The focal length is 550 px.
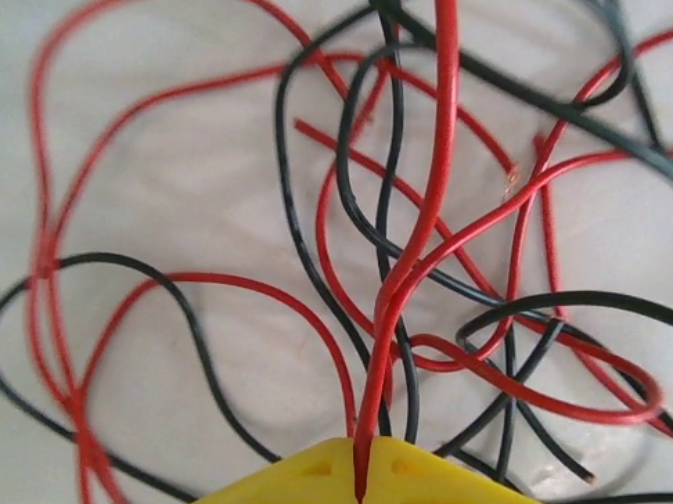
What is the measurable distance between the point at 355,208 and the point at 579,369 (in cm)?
8.5

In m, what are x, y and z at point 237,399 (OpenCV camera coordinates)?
(-0.034, 0.051, 0.187)

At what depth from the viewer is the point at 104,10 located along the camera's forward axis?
0.185 m

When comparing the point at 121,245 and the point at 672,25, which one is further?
the point at 121,245

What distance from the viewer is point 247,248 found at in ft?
0.597

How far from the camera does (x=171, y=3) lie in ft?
0.593

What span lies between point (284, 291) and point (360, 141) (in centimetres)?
5.4

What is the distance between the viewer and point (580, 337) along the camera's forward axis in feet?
0.528

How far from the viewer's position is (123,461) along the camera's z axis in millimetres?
198

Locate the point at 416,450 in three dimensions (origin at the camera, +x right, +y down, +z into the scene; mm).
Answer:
(13, 31, 84)

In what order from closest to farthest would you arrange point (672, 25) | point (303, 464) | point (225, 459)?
point (303, 464), point (672, 25), point (225, 459)

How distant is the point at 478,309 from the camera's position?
168 millimetres

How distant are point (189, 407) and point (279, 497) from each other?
0.130m

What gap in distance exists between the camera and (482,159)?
6.48 inches

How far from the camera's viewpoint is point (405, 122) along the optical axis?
0.168 m

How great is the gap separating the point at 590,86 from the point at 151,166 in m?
0.141

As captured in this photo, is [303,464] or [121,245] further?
[121,245]
